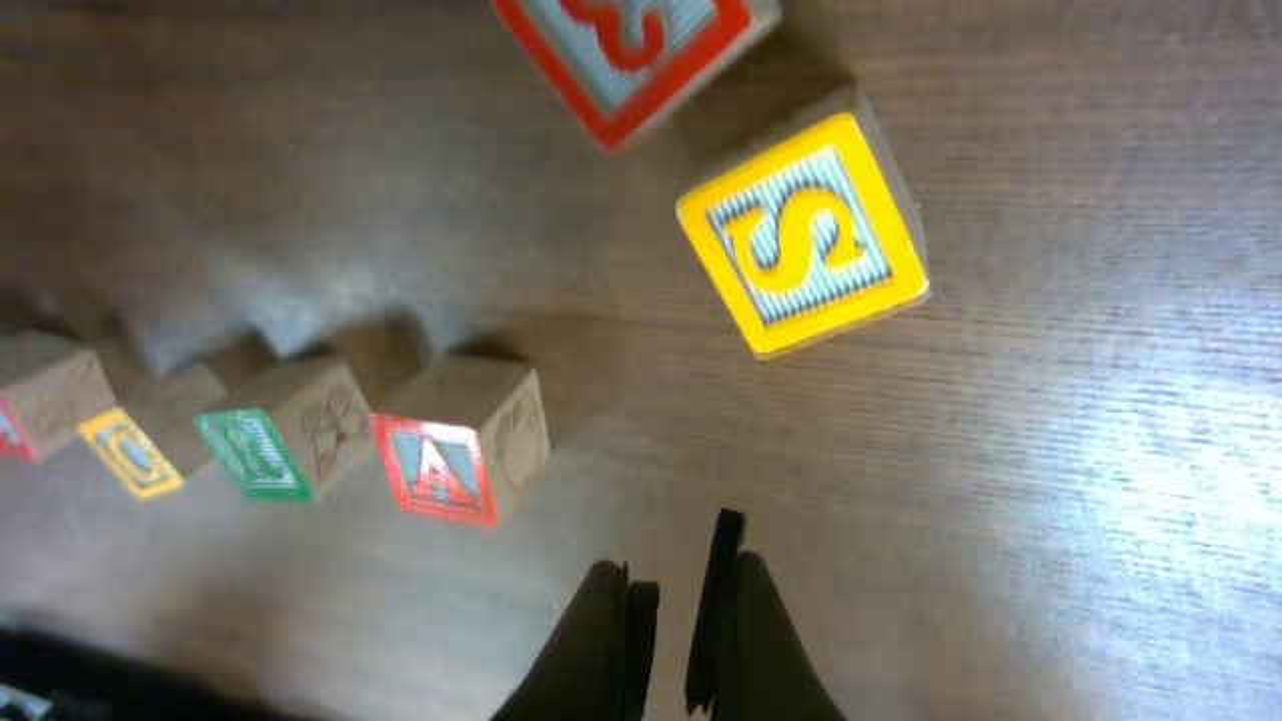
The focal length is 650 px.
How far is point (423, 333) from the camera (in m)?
0.177
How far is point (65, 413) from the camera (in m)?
0.226
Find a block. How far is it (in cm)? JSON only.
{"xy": [461, 423], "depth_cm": 14.9}
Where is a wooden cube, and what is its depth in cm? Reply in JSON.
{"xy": [287, 427], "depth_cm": 17.3}
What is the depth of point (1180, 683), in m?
0.155
